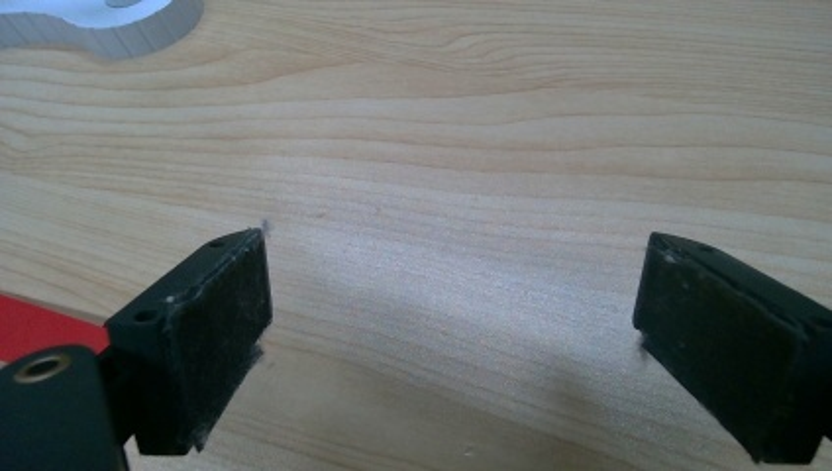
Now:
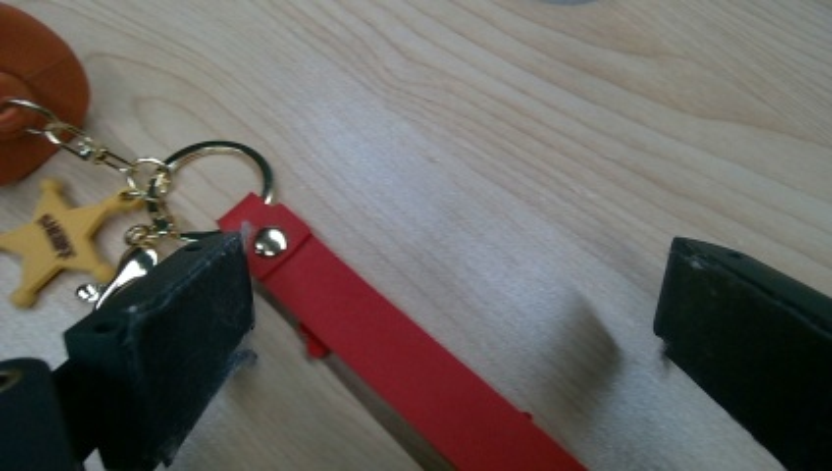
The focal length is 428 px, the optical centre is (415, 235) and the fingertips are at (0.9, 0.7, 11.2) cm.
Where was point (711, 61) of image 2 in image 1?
[268, 43]
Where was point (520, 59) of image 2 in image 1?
[119, 101]
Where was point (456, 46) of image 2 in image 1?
[68, 112]
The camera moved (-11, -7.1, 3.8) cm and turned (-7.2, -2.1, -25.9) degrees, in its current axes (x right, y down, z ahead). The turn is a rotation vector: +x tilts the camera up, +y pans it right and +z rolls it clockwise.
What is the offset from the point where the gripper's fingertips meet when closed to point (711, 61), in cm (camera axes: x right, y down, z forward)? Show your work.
Same point in image 1: (268, 43)
Lens distortion: small
Without the rotation = (268, 43) rotated by (7.2, 2.1, 25.9) degrees = (392, -68)
Parallax in x = 392 - 711 = -319 px
Pixels from centre = 392 - 415 = -23 px
Depth = (focal length · move right - pixels from centre · move ahead) / parallax = (428 · (-11) - (-23) · 3.8) / (-319) = (-4708 - (-87.4)) / (-319) = -4620.6 / (-319) = 14.5 cm
Right of the camera = (x - centre x) · depth / focal length = (711 - 415) · 14.5 / 428 = 10.0 cm
Down from the camera = (y - centre y) · depth / focal length = (61 - 235) · 14.5 / 428 = -5.9 cm
From the fingertips = (right, down, depth) - fingertips = (10.0, -5.9, 14.5) - (0.9, 0.7, 11.2) = (9.1, -6.6, 3.3) cm
Would closing now pinch that exact spot? no
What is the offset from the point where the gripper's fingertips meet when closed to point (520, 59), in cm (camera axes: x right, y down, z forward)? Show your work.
Same point in image 1: (119, 101)
Lens distortion: small
Without the rotation = (119, 101) rotated by (7.2, 2.1, 25.9) degrees = (226, -76)
Parallax in x = 226 - 520 = -294 px
Pixels from centre = 226 - 415 = -189 px
Depth = (focal length · move right - pixels from centre · move ahead) / parallax = (428 · (-11) - (-189) · 3.8) / (-294) = (-4708 - (-718.2)) / (-294) = -3989.8 / (-294) = 13.6 cm
Right of the camera = (x - centre x) · depth / focal length = (520 - 415) · 13.6 / 428 = 3.3 cm
Down from the camera = (y - centre y) · depth / focal length = (59 - 235) · 13.6 / 428 = -5.6 cm
From the fingertips = (right, down, depth) - fingertips = (3.3, -5.6, 13.6) - (0.9, 0.7, 11.2) = (2.4, -6.3, 2.4) cm
Would closing now pinch that exact spot? no
